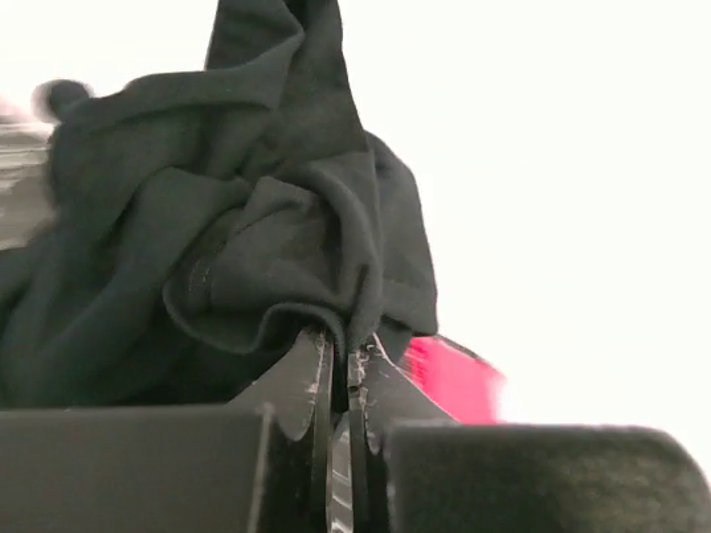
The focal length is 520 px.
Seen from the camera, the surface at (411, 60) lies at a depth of 24.6 in.
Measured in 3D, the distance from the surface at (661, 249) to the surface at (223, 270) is 35.3 in.
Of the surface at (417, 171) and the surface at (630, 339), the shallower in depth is the surface at (417, 171).
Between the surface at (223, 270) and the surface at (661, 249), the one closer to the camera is the surface at (223, 270).
